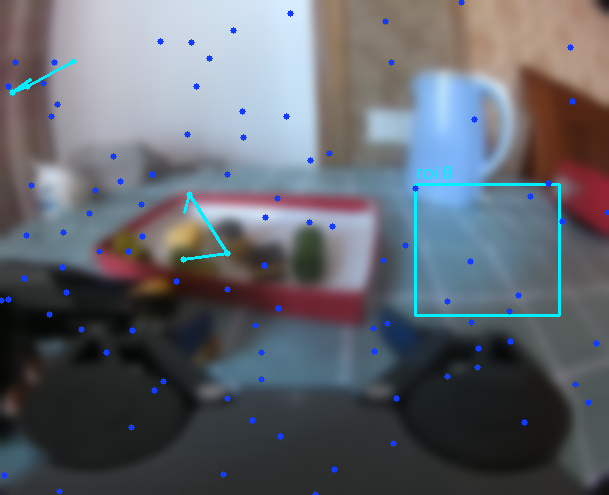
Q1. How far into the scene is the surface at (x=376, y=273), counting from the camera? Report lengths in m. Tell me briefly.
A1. 0.275 meters.

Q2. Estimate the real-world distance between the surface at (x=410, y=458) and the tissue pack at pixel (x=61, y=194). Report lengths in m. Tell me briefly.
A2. The distance is about 0.752 meters.

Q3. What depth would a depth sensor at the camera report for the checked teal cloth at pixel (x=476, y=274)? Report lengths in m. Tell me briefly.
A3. 0.257 meters or so.

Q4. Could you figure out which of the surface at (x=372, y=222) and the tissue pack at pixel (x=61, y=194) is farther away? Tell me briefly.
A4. I'd go with the tissue pack at pixel (x=61, y=194).

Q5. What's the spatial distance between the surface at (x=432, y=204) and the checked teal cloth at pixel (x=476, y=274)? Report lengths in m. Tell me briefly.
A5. About 0.212 meters.

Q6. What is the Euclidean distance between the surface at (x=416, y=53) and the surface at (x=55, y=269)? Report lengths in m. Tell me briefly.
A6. Around 0.834 meters, point to point.

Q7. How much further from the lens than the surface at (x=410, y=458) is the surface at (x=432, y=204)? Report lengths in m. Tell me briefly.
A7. I'd say 0.405 meters.

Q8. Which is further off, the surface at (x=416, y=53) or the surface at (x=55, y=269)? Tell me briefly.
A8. It would be the surface at (x=416, y=53).

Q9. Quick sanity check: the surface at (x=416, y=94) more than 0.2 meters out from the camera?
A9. Yep

